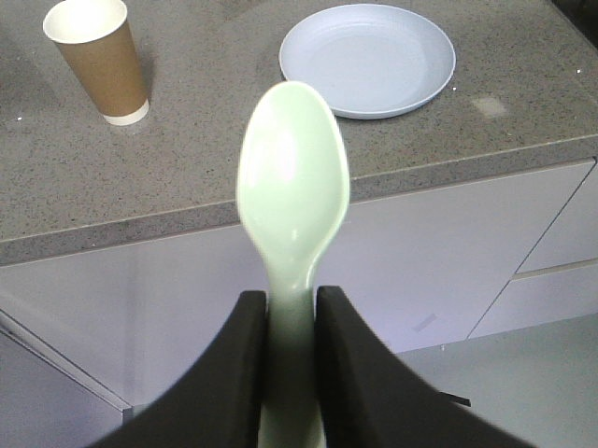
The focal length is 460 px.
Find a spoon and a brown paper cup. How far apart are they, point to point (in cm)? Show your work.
Spoon: pixel (293, 170), depth ≈ 13.4 cm
Brown paper cup: pixel (94, 44), depth ≈ 47.7 cm
Difference across the image ≈ 25.2 cm
Depth difference = 47.7 − 13.4 = 34.3 cm
Total distance = √(difference across the image² + depth difference²) = √(25.2² + 34.3²) = 42.6 cm
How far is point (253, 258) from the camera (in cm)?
60.9
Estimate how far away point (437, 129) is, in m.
0.55
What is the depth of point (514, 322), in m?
1.07
